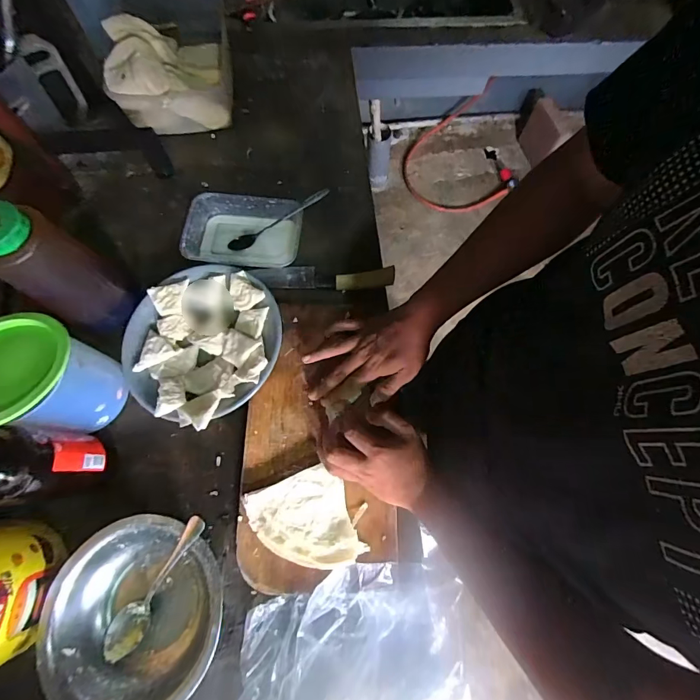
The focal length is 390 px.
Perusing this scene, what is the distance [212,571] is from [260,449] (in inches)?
5.28

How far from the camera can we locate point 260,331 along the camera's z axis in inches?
21.61

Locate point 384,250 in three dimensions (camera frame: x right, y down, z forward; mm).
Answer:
(141, -409, 1564)

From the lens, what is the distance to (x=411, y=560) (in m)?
0.469

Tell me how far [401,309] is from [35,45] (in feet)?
2.052

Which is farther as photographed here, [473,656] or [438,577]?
[473,656]

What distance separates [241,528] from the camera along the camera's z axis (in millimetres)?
487

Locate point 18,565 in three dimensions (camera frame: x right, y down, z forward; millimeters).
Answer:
(-336, 216, 439)

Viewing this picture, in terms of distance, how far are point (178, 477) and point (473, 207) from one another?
1505mm

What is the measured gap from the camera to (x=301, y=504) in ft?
1.617

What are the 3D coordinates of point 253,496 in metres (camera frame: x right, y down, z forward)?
(-0.114, 0.172, 0.491)

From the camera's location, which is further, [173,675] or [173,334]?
[173,334]

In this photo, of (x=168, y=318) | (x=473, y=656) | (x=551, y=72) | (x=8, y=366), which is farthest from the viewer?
(x=473, y=656)

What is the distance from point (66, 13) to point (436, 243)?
1247mm

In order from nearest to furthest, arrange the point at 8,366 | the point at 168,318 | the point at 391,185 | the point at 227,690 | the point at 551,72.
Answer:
the point at 8,366 → the point at 227,690 → the point at 168,318 → the point at 551,72 → the point at 391,185

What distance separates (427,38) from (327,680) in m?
1.076

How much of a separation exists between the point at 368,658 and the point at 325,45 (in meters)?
1.003

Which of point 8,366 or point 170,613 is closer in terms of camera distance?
point 8,366

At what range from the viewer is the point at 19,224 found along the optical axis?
399mm

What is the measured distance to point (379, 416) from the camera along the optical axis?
491 mm

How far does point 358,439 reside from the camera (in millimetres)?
460

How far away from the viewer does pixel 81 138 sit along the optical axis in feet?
1.930

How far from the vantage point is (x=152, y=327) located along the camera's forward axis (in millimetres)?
573
